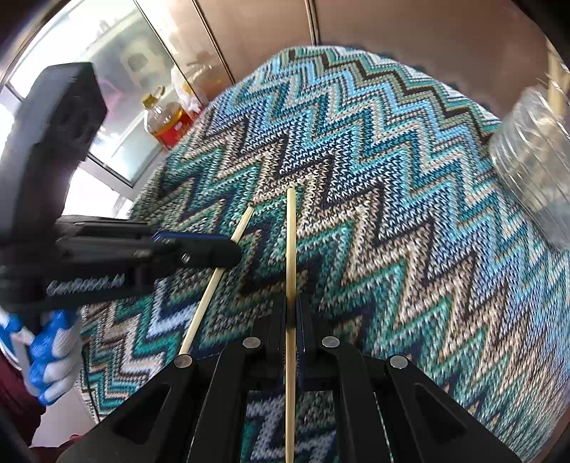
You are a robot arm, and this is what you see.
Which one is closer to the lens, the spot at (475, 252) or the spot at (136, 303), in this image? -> spot at (475, 252)
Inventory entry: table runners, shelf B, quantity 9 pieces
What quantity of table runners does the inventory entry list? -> 9 pieces
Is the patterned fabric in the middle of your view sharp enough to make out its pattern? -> Yes, the pattern on the fabric is clear enough to make out.
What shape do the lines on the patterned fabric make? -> They make zigzags.
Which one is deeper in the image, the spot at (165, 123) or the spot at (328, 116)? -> spot at (165, 123)
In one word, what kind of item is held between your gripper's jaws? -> Stick
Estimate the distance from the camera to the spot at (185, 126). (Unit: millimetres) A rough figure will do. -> 636
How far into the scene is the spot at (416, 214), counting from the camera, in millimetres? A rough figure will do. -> 127
